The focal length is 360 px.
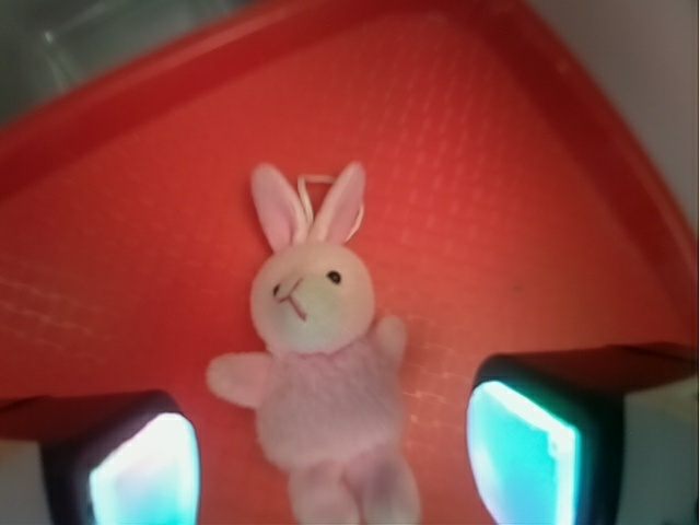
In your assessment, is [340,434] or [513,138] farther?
[513,138]

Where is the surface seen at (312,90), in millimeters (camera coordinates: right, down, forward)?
(-8, -71, 143)

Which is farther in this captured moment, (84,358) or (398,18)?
(398,18)

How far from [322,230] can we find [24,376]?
11.5 cm

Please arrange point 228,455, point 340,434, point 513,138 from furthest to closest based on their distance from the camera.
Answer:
1. point 513,138
2. point 228,455
3. point 340,434

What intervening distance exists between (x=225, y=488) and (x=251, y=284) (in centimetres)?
6.7

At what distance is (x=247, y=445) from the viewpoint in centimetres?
11.6

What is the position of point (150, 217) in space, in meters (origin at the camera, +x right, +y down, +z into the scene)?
(-0.066, -0.018, 0.129)

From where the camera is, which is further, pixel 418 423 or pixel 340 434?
pixel 418 423

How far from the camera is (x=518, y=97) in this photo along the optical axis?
5.85 inches

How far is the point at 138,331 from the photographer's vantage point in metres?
0.12

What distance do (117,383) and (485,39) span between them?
20.0 cm

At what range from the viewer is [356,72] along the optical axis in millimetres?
145

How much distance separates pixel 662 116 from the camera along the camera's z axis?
14.7 cm

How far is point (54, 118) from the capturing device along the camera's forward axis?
0.405ft

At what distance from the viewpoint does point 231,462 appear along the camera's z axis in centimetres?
11.5

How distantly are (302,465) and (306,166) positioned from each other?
100 mm

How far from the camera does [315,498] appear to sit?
8.5 cm

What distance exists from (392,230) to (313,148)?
44 mm

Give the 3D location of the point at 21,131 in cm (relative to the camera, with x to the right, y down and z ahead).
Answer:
(-11.5, -5.0, 12.2)

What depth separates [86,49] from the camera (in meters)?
0.17

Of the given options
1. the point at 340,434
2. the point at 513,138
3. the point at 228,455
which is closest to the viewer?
the point at 340,434

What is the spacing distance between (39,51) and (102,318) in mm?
151
